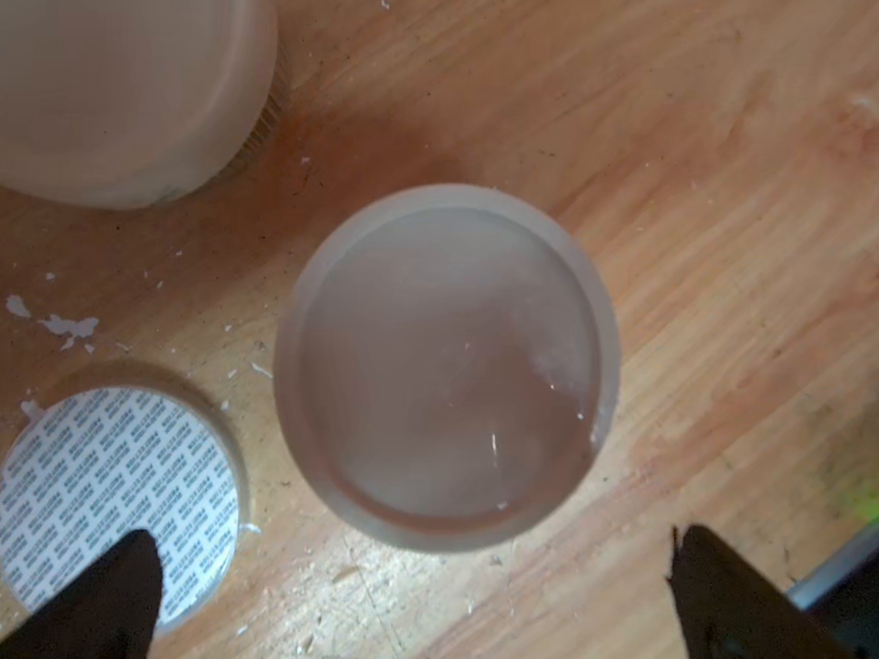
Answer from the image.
**Question:** what is distance of the wooden counter at pixel (783, 134) to the camera
Reply in plain English.
**Answer:** It's about 20.2 cm away.

**Question:** Determine the physical width of the round cream lid at pixel (443, 366). Reply in plain English.
**Answer:** Somewhere near 8.5 cm.

**Question:** Work out how far the round cream lid at pixel (443, 366) is from the wooden counter at pixel (783, 134). Reply in plain English.
**Answer:** 17.1 cm or so.

